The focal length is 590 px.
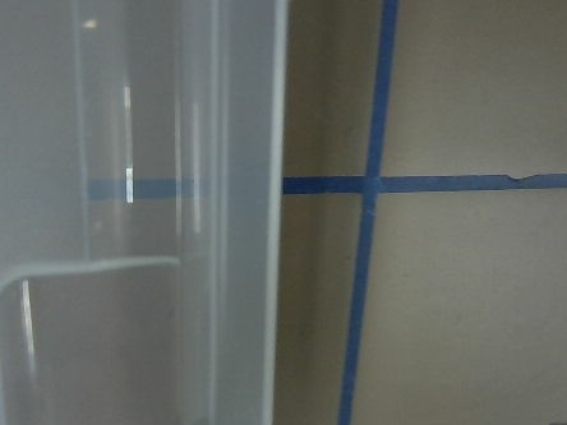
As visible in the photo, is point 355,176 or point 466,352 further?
point 466,352

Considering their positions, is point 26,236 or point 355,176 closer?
point 26,236

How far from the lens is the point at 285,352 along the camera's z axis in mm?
357

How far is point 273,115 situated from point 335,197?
6.0cm

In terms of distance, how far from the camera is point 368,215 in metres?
0.351

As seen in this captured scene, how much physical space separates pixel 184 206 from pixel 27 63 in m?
0.097

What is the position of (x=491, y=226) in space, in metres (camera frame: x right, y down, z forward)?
(0.137, 0.009, 0.386)

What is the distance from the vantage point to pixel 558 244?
0.413 metres

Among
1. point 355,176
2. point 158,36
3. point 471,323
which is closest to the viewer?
point 158,36

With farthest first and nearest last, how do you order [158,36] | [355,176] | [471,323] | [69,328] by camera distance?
1. [471,323]
2. [355,176]
3. [69,328]
4. [158,36]

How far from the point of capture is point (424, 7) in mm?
328

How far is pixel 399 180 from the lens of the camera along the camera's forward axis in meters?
0.352

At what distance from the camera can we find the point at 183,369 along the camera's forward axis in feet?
1.102

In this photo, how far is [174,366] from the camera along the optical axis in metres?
0.334

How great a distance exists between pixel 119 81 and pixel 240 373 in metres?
0.177

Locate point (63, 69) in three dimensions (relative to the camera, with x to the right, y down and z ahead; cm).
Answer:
(-9.9, -6.4, 27.5)

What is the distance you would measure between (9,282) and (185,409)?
12.1 centimetres

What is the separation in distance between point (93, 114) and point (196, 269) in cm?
9.5

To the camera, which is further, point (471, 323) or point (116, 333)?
point (471, 323)

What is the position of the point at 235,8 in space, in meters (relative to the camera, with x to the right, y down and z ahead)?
(-0.023, -0.099, 0.294)

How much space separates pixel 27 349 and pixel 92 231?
68 millimetres

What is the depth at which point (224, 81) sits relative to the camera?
0.301 m

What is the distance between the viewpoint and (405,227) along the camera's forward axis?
0.363 meters
